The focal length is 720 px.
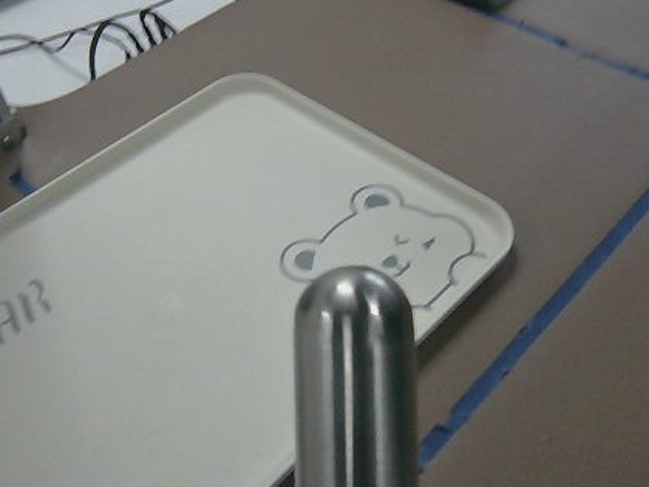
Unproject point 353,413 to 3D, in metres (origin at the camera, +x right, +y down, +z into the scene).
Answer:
(0.005, 0.028, 0.120)

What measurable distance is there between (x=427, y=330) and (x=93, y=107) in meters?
0.286

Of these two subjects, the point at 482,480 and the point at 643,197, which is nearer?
the point at 482,480

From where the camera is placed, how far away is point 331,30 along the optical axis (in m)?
0.531

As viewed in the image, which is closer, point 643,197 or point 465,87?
point 643,197

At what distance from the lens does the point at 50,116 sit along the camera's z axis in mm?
499

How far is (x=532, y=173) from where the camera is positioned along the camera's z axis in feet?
1.452

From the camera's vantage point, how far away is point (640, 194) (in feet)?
1.410

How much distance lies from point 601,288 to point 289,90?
0.238 meters

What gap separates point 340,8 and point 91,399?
0.337 meters

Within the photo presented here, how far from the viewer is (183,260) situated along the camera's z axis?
42.3cm

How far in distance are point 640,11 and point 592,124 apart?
12.0 centimetres

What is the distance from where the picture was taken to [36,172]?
47.4 centimetres

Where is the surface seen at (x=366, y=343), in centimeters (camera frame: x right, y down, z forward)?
(0.7, 1.7, 12.1)

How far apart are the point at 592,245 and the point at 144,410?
263mm

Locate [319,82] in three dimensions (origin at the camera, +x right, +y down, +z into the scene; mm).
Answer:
(-4, -113, 501)

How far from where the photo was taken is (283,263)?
0.417 metres

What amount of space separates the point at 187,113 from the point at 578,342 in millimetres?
289

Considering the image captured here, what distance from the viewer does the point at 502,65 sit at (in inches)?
19.52

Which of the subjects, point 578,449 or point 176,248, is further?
point 176,248

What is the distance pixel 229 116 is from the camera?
486mm

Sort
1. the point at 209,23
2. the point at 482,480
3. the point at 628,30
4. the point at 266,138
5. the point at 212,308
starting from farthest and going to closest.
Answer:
the point at 209,23, the point at 628,30, the point at 266,138, the point at 212,308, the point at 482,480

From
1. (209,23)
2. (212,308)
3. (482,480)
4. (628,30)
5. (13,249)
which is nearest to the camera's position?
(482,480)
